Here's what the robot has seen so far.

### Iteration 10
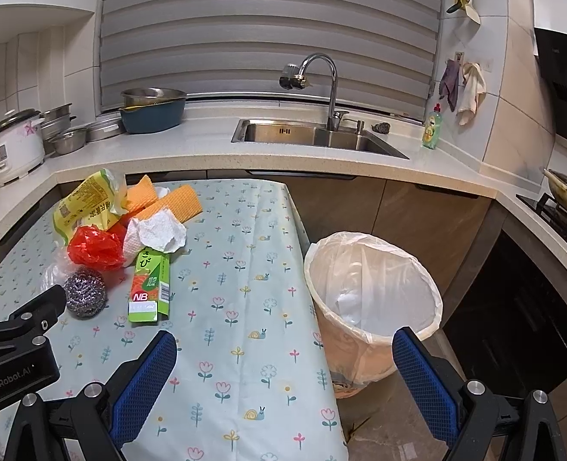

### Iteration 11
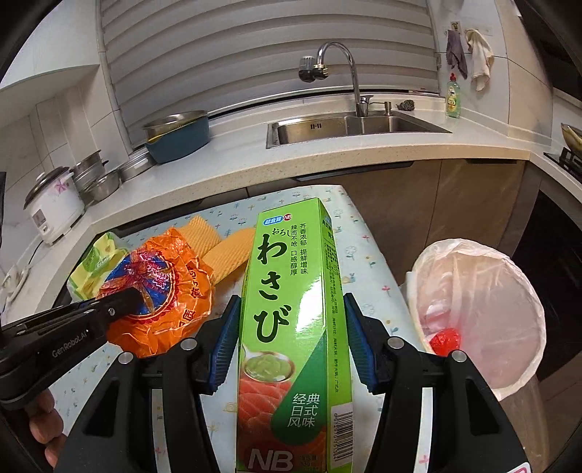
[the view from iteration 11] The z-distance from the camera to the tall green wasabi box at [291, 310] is 10.0 cm.
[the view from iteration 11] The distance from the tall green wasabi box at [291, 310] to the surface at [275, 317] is 0.8 cm.
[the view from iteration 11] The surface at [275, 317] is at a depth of 10.0 cm.
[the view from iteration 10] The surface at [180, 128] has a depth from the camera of 93.7 cm.
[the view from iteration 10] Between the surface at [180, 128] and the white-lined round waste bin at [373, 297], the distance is 89.8 cm.
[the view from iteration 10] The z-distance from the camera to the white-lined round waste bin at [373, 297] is 54.4 cm.
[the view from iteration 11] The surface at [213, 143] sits 76.4 cm from the camera.
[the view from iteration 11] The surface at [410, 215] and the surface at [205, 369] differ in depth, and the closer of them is the surface at [205, 369].
